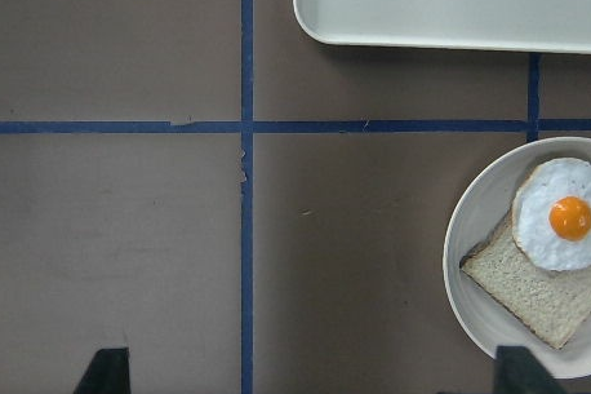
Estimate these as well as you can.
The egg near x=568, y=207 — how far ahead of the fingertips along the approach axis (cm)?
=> 31.9 centimetres more.
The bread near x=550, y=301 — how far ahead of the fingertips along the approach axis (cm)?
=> 32.6 centimetres more.
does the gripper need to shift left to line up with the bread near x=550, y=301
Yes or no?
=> no
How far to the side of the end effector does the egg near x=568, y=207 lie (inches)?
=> Looks like 9.1 inches right.
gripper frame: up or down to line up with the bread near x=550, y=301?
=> You'd move down.
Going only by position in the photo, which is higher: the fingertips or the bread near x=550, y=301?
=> The bread near x=550, y=301 is higher in the photo.
